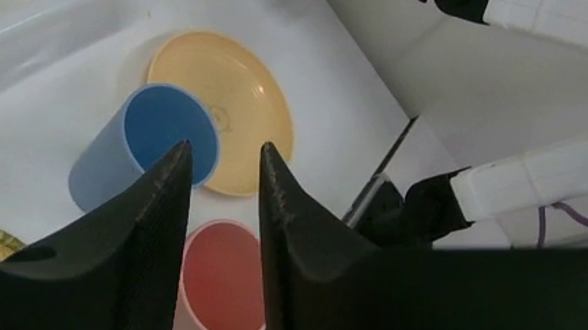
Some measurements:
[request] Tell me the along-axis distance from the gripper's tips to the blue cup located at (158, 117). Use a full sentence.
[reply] The forward distance from the fingertips along the gripper's pointing direction to the blue cup located at (158, 117) is 18.8 cm.
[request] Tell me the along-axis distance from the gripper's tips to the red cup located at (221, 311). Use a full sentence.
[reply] The forward distance from the fingertips along the gripper's pointing direction to the red cup located at (221, 311) is 5.7 cm.
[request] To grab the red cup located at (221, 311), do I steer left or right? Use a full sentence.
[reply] To bring the tool in line with the red cup located at (221, 311), nudge it left.
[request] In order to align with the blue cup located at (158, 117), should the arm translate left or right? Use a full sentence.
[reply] In this image, the blue cup located at (158, 117) sits on the gripper's left.
